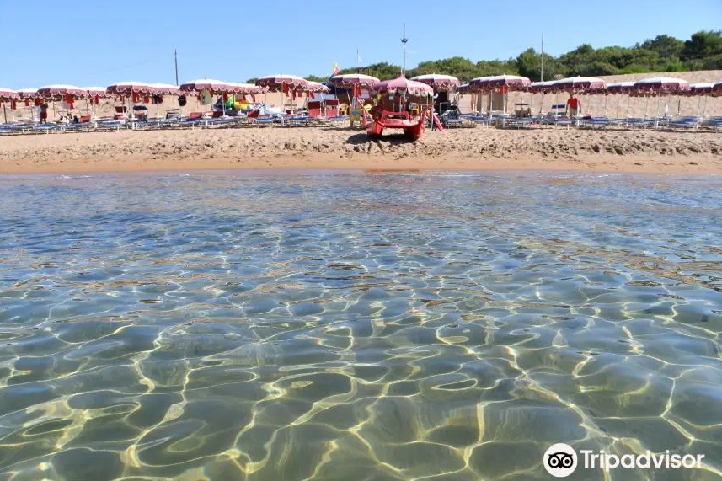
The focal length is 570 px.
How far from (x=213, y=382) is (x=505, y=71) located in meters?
53.6

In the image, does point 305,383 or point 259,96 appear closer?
point 305,383

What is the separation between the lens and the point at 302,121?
22.5m

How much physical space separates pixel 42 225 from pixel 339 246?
4.26 meters

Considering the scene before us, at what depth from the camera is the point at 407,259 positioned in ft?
18.3

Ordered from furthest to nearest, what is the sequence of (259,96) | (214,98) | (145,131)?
1. (259,96)
2. (214,98)
3. (145,131)

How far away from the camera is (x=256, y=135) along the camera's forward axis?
19002mm

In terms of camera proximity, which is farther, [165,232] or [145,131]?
[145,131]

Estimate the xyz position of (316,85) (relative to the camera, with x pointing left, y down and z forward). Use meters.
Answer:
(1.94, -6.73, 24.97)

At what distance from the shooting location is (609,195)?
33.6ft

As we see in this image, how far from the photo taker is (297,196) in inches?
406

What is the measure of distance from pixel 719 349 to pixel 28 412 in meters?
3.79

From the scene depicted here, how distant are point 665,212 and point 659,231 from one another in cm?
168

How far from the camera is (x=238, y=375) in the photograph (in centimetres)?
313

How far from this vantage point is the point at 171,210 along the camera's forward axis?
8.80m

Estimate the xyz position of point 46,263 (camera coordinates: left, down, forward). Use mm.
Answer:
(3004, 217, 5453)

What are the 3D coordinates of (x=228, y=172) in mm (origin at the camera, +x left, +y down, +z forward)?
(3443, -1776, 14926)

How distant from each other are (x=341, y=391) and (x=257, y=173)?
39.5 feet

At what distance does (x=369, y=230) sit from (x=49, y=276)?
3526mm

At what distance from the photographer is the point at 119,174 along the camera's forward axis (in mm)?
14851

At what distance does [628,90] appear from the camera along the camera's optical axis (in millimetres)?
23075

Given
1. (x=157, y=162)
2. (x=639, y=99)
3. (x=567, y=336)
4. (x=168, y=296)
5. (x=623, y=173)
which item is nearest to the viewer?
(x=567, y=336)

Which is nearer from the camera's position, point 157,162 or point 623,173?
point 623,173
